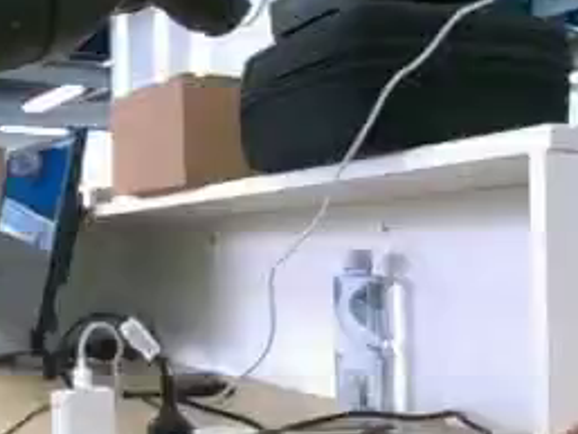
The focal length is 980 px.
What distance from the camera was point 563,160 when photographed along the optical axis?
0.60m

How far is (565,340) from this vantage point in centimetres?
59.4

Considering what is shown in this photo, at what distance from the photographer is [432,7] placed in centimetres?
75.8

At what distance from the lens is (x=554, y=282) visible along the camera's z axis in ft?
1.95

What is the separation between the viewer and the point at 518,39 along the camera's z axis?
786 mm

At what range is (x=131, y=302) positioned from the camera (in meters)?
1.76
